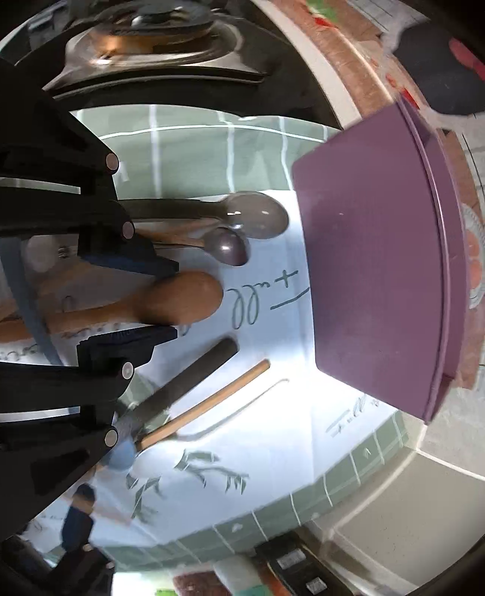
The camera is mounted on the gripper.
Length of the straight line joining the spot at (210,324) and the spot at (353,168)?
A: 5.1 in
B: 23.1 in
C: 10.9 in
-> A
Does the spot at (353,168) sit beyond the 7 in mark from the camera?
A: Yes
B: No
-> B
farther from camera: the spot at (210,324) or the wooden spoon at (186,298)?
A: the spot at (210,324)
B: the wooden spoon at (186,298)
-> A
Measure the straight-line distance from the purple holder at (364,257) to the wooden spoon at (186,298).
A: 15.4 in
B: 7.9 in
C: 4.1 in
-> C
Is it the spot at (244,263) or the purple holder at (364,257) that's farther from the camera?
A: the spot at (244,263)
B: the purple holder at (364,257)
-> A
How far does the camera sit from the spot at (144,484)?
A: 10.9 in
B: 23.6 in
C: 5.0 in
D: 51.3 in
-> C
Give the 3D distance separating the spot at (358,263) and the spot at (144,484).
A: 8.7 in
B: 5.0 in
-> A
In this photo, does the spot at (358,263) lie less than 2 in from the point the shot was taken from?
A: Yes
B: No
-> B
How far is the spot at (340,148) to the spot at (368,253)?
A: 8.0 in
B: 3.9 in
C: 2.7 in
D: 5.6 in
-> C
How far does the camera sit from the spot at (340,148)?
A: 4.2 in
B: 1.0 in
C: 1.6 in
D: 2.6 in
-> A
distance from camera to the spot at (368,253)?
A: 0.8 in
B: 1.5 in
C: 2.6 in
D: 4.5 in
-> D
